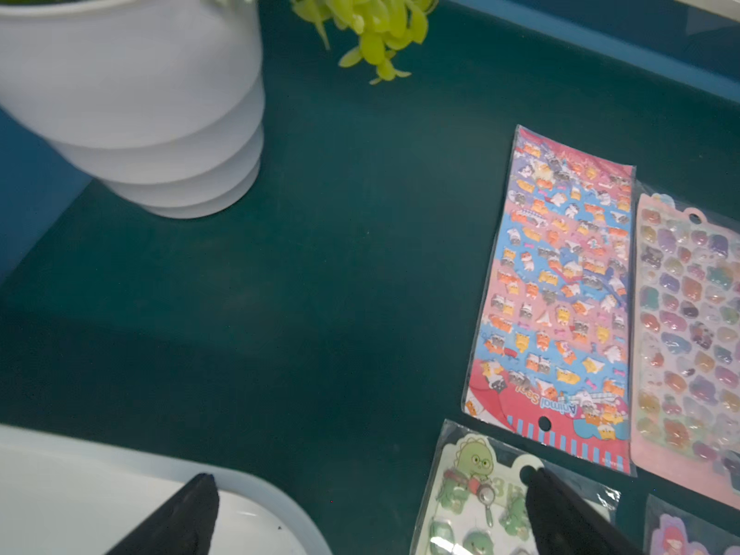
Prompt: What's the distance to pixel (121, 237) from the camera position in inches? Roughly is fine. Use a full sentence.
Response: The camera depth at pixel (121, 237) is 7 inches.

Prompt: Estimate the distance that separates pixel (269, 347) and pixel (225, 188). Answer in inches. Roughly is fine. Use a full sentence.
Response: The estimated distance from pixel (225, 188) to pixel (269, 347) is 4 inches.

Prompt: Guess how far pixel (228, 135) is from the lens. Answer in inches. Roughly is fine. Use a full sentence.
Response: The camera depth at pixel (228, 135) is 6 inches.

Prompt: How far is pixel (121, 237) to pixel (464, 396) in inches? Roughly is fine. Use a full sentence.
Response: Pixel (121, 237) and pixel (464, 396) are 9 inches apart.

